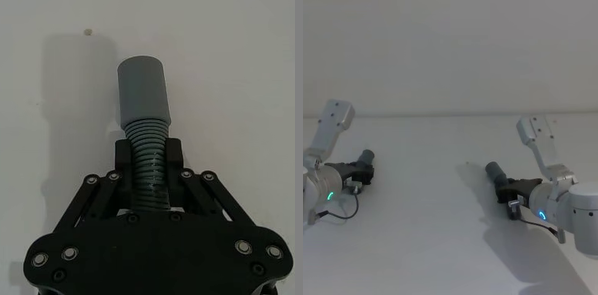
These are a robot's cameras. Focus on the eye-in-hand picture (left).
How far into the scene is the wider grey socket at 142,84, counting from the camera?

Roughly 6.7 in

For a two-finger grasp, how wide is the wider grey socket at 142,84?

Roughly 1.1 in

